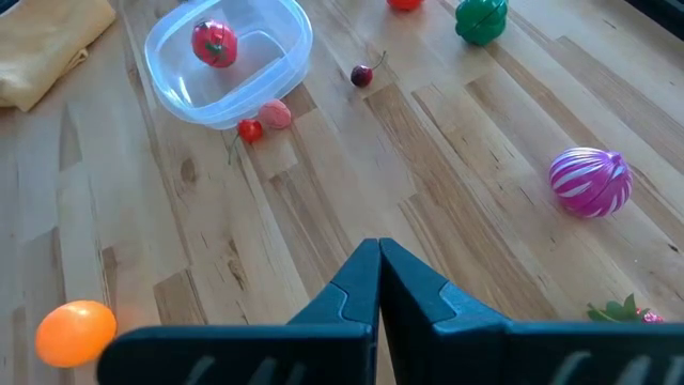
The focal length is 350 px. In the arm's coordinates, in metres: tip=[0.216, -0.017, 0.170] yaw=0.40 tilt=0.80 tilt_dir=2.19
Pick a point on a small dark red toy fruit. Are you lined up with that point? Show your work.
Small dark red toy fruit: at (361, 73)
Where the gripper would land if it went straight down: (409, 312)
Gap right in the picture ≈ -0.034 m
Gap up in the picture ≈ 0.239 m
Picture right, in the arm's axes = (cos(yaw), sin(yaw)) = (cos(0.40), sin(0.40)) = (0.921, 0.389)
Picture up, in the arm's axes = (-sin(yaw), cos(yaw)) = (-0.389, 0.921)
Move = gap right · picture right + gap up · picture up = -0.034 · (0.921, 0.389) + 0.239 · (-0.389, 0.921) = (-0.124, 0.207) m
Goal = tip + move = (0.216, -0.017) + (-0.124, 0.207) = (0.092, 0.190) m
Distance to move = √((-0.124)² + 0.207²) = 0.241 m
Lined up (within 0.02 m)? 0.241 ≥ 0.02, so no
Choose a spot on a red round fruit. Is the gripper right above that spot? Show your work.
Red round fruit: at (215, 41)
Where the gripper would land if it went straight down: (409, 312)
Gap right in the picture ≈ -0.195 m
Gap up in the picture ≈ 0.289 m
Picture right, in the arm's axes = (cos(yaw), sin(yaw)) = (cos(0.40), sin(0.40)) = (0.921, 0.389)
Picture up, in the arm's axes = (-sin(yaw), cos(yaw)) = (-0.389, 0.921)
Move = gap right · picture right + gap up · picture up = -0.195 · (0.921, 0.389) + 0.289 · (-0.389, 0.921) = (-0.292, 0.190) m
Goal = tip + move = (0.216, -0.017) + (-0.292, 0.190) = (-0.076, 0.173) m
Distance to move = √((-0.292)² + 0.190²) = 0.348 m
Lined up (within 0.02 m)? 0.348 ≥ 0.02, so no
